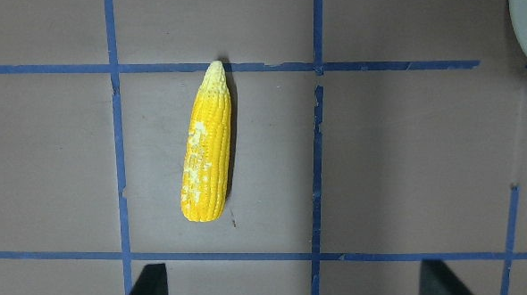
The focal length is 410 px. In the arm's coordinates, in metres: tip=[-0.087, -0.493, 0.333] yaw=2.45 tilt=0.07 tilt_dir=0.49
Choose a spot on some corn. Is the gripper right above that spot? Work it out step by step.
Corn: at (206, 161)
Spot straight below the gripper: (276, 123)
Gap right in the picture ≈ -0.078 m
Gap up in the picture ≈ -0.037 m
Picture right, in the arm's axes = (cos(yaw), sin(yaw)) = (cos(2.45), sin(2.45)) = (-0.770, 0.638)
Picture up, in the arm's axes = (-sin(yaw), cos(yaw)) = (-0.638, -0.770)
Move = gap right * picture right + gap up * picture up = -0.078 * (-0.770, 0.638) + (-0.037) * (-0.638, -0.770) = (0.084, -0.021) m
Target = tip + move = (-0.087, -0.493) + (0.084, -0.021) = (-0.003, -0.514) m
Distance to move = sqrt(0.084^2 + (-0.021)^2) = 0.087 m
Lined up (within 0.02 m)? 0.087 >= 0.02, so no
